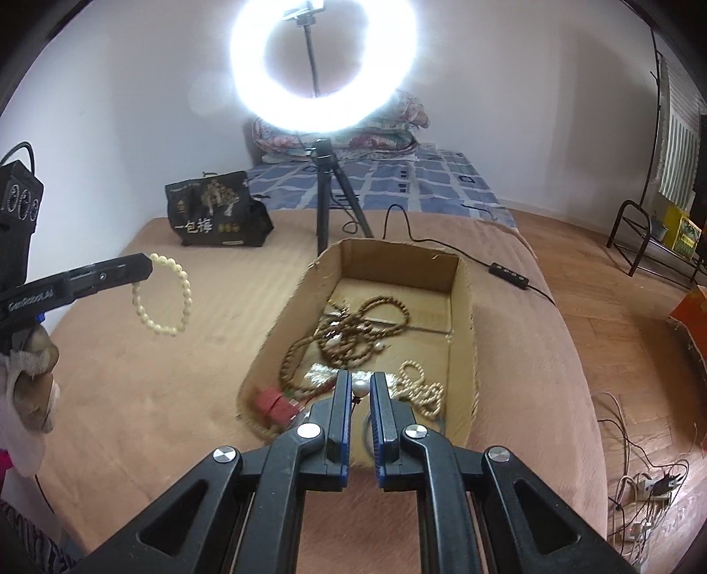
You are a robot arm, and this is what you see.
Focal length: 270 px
The range from the camera to the spot at pixel (153, 166) is 0.57 meters.
The distance from the spot at pixel (445, 83) to the spot at pixel (474, 91) is 0.17 meters.
Going straight from the spot at pixel (245, 348) to the spot at pixel (153, 166) covers 0.73 meters.
The segment joining the spot at pixel (382, 341) and the spot at pixel (329, 127) has a length of 0.29 meters.
When the spot at pixel (474, 91) and the spot at pixel (324, 479) are compared by distance to the camera, the closer is the spot at pixel (324, 479).
In this image, the depth of the spot at pixel (245, 348) is roughly 0.30 meters.
From the viewpoint of this photo, the spot at pixel (445, 83) is 1.05 meters away.
Relative to the camera, the spot at pixel (382, 341) sits at a depth of 0.30 meters.
